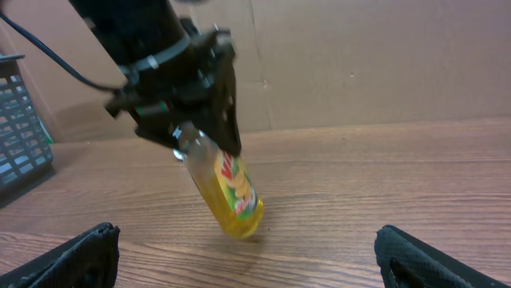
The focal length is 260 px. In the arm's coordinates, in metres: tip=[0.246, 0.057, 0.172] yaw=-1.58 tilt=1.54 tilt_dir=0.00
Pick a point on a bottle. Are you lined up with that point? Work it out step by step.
Bottle: pixel (217, 170)
Spot straight below the gripper: below the picture
Error right in the picture ≈ -0.044 m
Error up in the picture ≈ 0.137 m
Picture right, in the arm's axes = (cos(yaw), sin(yaw)) = (cos(-1.58), sin(-1.58)) = (-0.009, -1.000)
Picture up, in the arm's axes = (-sin(yaw), cos(yaw)) = (1.000, -0.009)
Move = error right × picture right + error up × picture up = -0.044 × (-0.009, -1.000) + 0.137 × (1.000, -0.009) = (0.137, 0.043) m
Target = tip + move = (0.246, 0.057) + (0.137, 0.043) = (0.383, 0.100) m
Length of the move = √(0.137² + 0.043²) = 0.144 m
Lined up (within 0.02 m)? 0.144 ≥ 0.02, so no
